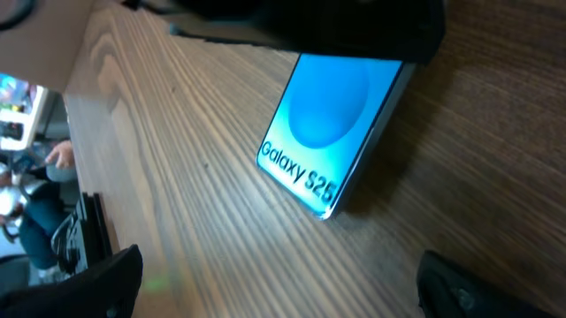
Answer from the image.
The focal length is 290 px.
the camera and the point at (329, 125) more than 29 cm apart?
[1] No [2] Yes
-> 1
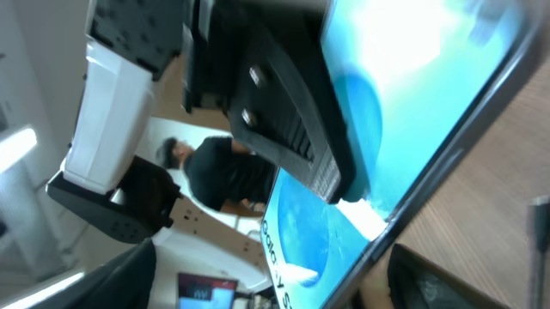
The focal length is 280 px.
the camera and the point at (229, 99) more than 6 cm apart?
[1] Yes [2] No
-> 1
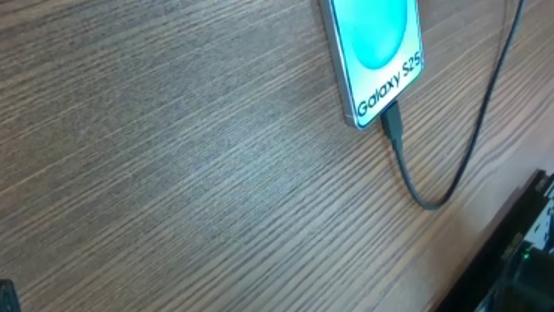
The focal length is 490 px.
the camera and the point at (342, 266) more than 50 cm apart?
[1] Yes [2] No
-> 2
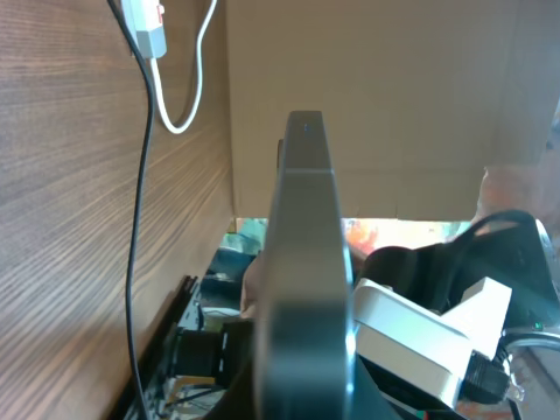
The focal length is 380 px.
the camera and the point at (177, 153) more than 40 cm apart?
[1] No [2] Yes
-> 2
